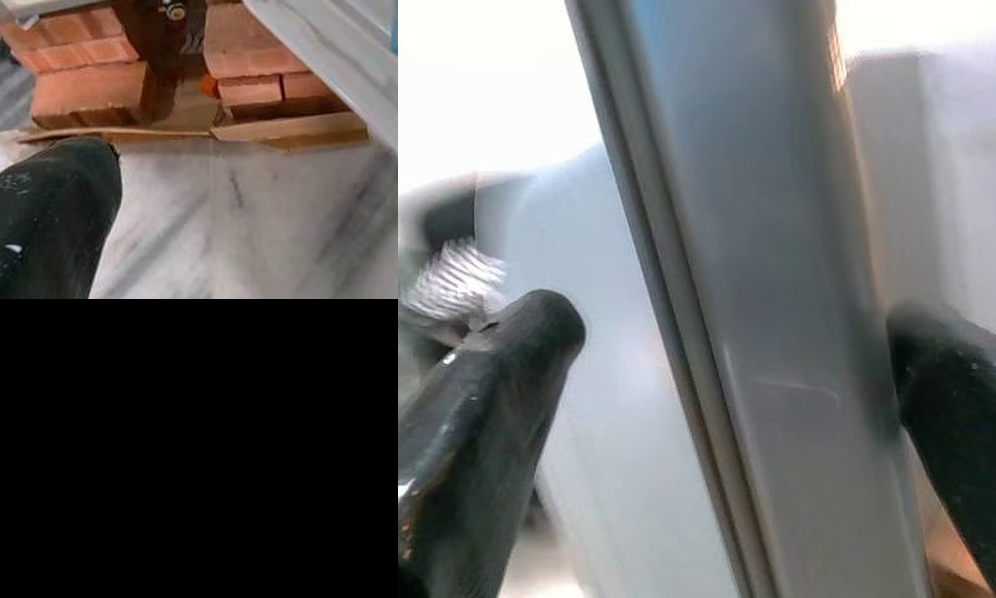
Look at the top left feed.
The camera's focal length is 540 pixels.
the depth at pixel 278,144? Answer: 862 millimetres
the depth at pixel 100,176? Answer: 92 millimetres
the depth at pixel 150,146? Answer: 930 millimetres
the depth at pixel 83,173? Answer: 85 millimetres
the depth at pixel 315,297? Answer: 759 millimetres
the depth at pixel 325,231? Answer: 796 millimetres
